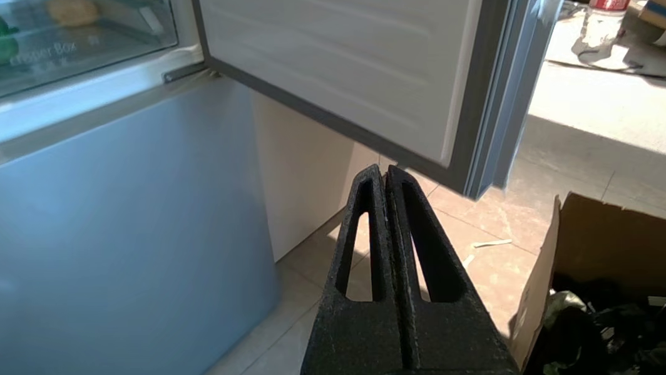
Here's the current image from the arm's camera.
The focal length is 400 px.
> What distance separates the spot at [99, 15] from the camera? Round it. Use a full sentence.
Seen from the camera, the spot at [99, 15] lies at a depth of 64 cm.
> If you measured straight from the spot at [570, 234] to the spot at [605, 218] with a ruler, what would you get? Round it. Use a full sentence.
The distance separating the spot at [570, 234] and the spot at [605, 218] is roughly 9 cm.
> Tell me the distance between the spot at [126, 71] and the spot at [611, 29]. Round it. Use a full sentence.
In the real scene, the spot at [126, 71] and the spot at [611, 29] are separated by 82 cm, point to point.
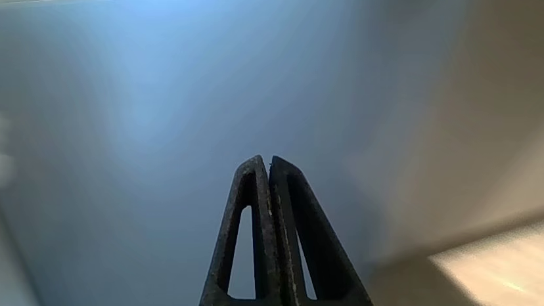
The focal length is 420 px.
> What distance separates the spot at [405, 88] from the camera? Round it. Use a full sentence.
Seen from the camera, the spot at [405, 88] lies at a depth of 61 cm.
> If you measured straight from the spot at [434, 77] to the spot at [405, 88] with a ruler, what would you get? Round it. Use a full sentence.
The distance separating the spot at [434, 77] and the spot at [405, 88] is roughly 5 cm.
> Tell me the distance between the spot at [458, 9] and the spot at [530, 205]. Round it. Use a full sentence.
In the real scene, the spot at [458, 9] and the spot at [530, 205] are separated by 63 cm, point to point.
